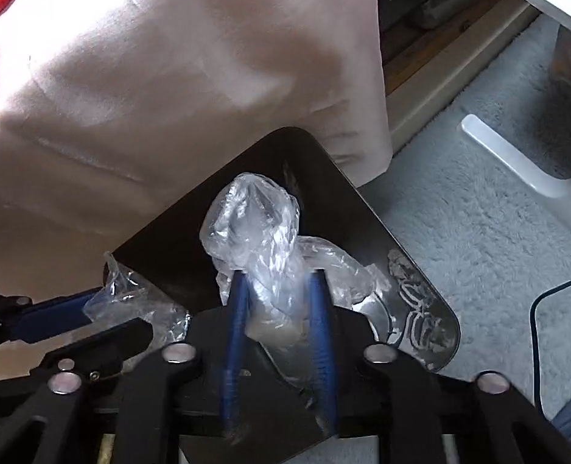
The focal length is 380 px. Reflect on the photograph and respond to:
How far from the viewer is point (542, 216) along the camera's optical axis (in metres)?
0.40

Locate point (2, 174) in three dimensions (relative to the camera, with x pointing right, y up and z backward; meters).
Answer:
(-0.136, 0.024, -0.141)

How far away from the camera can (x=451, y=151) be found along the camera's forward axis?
45.0cm

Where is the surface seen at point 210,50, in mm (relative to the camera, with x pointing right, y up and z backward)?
(-36, 87, -163)

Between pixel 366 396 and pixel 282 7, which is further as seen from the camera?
pixel 282 7

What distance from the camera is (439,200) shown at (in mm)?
442

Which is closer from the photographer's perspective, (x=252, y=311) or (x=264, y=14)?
(x=252, y=311)

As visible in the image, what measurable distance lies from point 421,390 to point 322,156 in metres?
0.20

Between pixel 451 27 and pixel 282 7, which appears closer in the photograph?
pixel 282 7

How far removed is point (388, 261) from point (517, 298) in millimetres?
281

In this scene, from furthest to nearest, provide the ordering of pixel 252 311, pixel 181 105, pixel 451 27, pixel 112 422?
pixel 451 27, pixel 181 105, pixel 252 311, pixel 112 422

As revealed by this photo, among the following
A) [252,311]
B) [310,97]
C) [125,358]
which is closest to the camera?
[252,311]

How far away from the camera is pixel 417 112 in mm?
440

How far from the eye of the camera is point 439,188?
0.45 metres

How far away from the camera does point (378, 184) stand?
1.541 ft

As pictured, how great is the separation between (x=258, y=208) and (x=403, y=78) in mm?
391

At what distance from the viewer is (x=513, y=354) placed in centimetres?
36.8

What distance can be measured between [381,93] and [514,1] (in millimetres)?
413

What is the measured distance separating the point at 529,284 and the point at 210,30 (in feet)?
1.43

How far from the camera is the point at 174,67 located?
159 millimetres

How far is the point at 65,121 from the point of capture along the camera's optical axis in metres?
0.14

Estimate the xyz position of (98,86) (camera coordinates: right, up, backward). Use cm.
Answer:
(-8.4, 6.3, -14.3)

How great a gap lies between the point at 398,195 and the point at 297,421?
328 millimetres
